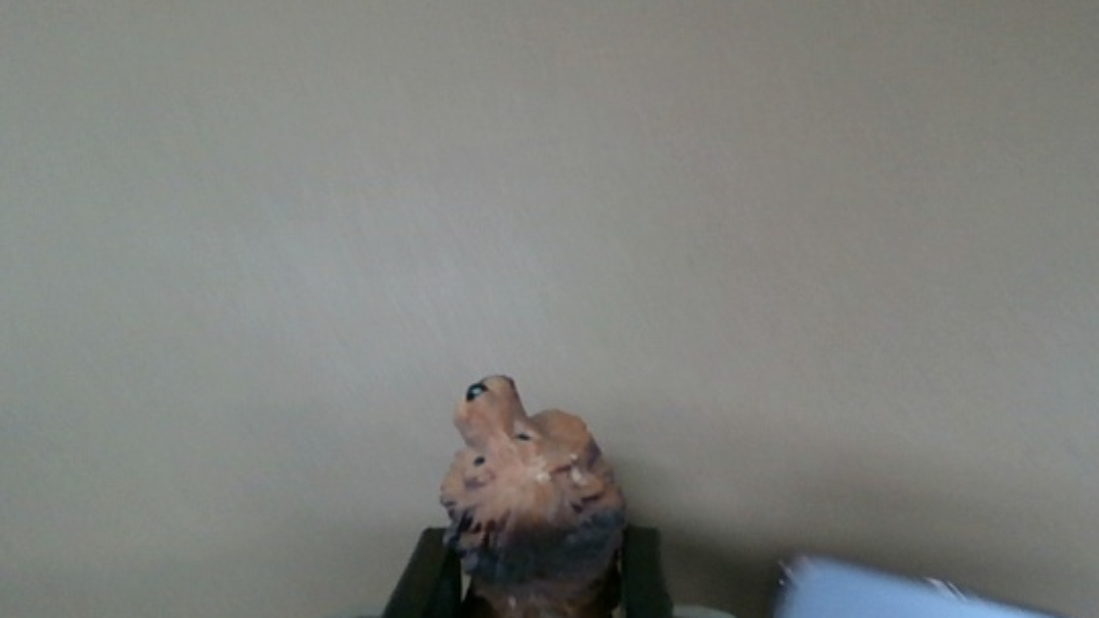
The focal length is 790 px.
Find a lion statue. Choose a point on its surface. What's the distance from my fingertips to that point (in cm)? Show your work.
Where the fingertips would meet: at (537, 577), depth ≈ 16.4 cm
Lion statue: at (527, 496), depth ≈ 13.6 cm
Forward = object depth - fingertip depth = 13.6 - 16.4 = -2.8 cm
Right of the fingertips ≈ 0.0 cm
Down from the fingertips ≈ -2.5 cm
Straight-line distance = √(forward² + right² + down²) = √((-2.8)² + 0.0² + (-2.5)²) = 3.8 cm
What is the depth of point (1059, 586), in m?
0.205
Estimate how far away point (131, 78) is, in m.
0.223
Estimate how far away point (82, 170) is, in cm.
21.8
